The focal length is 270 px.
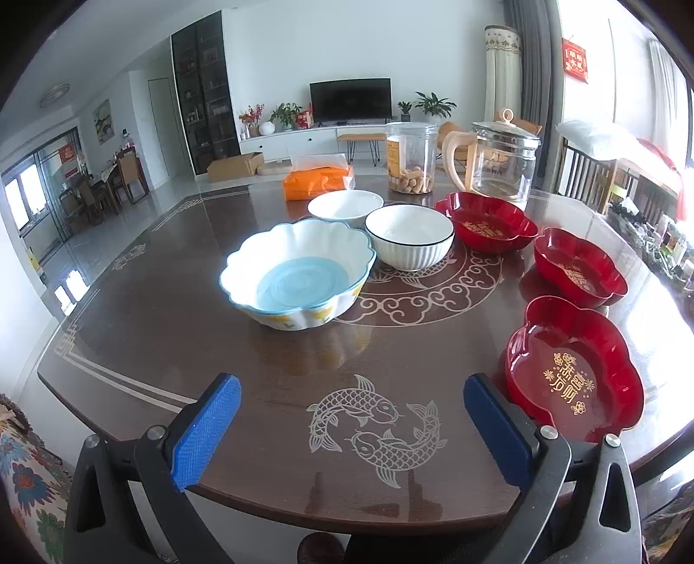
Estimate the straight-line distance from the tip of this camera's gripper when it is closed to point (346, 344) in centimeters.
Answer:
13.3

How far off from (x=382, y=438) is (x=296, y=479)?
0.075 metres

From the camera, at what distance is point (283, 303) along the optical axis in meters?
0.300

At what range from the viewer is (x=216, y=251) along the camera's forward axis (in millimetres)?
423

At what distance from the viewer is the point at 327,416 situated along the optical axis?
208mm

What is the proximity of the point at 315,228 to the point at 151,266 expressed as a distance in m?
0.353

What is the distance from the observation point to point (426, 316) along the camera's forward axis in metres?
0.284

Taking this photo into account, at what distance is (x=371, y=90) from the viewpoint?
218.5cm

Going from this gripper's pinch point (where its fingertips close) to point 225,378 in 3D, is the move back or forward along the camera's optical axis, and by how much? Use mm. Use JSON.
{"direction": "back", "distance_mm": 34}

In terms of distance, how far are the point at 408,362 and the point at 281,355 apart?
126 millimetres

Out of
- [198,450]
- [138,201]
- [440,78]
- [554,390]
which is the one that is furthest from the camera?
[138,201]

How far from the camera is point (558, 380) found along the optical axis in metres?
0.197

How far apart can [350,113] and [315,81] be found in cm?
55.4

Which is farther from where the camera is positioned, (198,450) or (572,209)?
(572,209)

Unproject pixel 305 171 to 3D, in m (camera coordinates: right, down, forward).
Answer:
(-0.100, -0.276, 0.529)

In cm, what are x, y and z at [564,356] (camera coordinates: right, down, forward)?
(22.8, 6.2, 21.4)

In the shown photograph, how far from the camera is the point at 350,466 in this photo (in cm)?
17.5

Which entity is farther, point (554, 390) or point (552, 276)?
point (552, 276)

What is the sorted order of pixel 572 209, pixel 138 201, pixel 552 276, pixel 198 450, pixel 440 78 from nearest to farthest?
pixel 198 450, pixel 552 276, pixel 572 209, pixel 440 78, pixel 138 201

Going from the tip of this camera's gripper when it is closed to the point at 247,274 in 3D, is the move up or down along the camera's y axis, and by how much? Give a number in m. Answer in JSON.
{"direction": "up", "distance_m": 0.064}

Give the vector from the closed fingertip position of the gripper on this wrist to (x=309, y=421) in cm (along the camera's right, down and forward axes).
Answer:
(-3.4, 6.8, 7.5)

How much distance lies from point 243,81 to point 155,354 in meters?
3.369

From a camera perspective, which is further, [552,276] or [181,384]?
[552,276]

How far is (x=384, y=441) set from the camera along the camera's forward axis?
18.9cm

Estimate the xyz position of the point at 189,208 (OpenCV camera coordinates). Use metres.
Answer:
(-0.461, -0.256, 0.630)

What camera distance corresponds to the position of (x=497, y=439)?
0.241 ft
